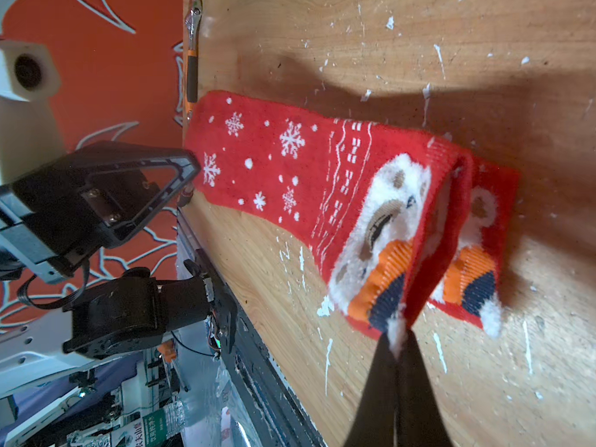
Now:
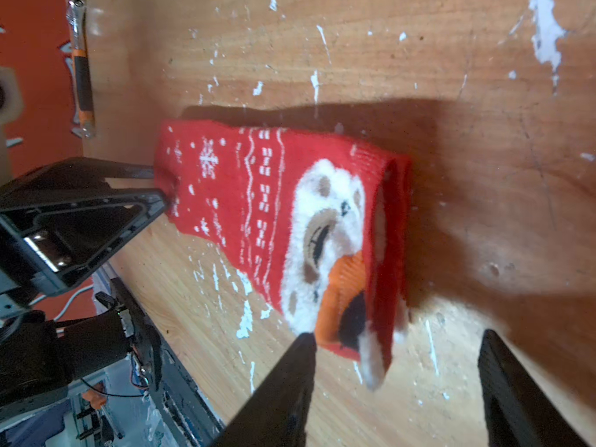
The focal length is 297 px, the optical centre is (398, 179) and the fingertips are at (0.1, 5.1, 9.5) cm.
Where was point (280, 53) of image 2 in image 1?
[393, 67]
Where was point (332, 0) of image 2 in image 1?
[452, 23]
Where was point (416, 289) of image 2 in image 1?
[515, 291]
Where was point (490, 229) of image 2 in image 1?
out of view
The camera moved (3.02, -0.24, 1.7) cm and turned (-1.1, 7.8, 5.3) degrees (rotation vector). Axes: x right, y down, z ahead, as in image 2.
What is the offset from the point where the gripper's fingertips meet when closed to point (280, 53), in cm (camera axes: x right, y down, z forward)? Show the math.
In image 1: (393, 67)
Lens distortion: small
With the camera's turn undone = (393, 67) rotated by (1.1, -7.8, -5.3) degrees = (341, 62)
Shift in x = 341 - 280 = 61 px
Pixels from centre = 341 - 398 = -57 px
Depth = (focal length · move right - pixels from centre · move ahead) / shift = (297 · 3.02 - (-57) · 1.7) / 61 = (896.94 - (-96.9)) / 61 = 993.84 / 61 = 16.3 cm
Right of the camera ≈ -6.5 cm
Down from the camera ≈ -6.4 cm
From the fingertips = (right, down, depth) - fingertips = (-6.5, -6.4, 16.3) - (0.1, 5.1, 9.5) = (-6.6, -11.5, 6.8) cm
Would closing now pinch that exact spot? no
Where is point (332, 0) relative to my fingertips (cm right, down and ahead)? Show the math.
In image 1: (452, 23)
Lens distortion: small
With the camera's turn undone = (452, 23) rotated by (1.1, -7.8, -5.3) degrees = (397, 15)
Shift in x = 397 - 332 = 65 px
Pixels from centre = 397 - 398 = -1 px
Depth = (focal length · move right - pixels from centre · move ahead) / shift = (297 · 3.02 - (-1) · 1.7) / 65 = (896.94 - (-1.7)) / 65 = 898.64 / 65 = 13.8 cm
Right of the camera ≈ -3.1 cm
Down from the camera ≈ -7.8 cm
From the fingertips = (right, down, depth) - fingertips = (-3.1, -7.8, 13.8) - (0.1, 5.1, 9.5) = (-3.2, -12.9, 4.3) cm
Would closing now pinch that exact spot? no
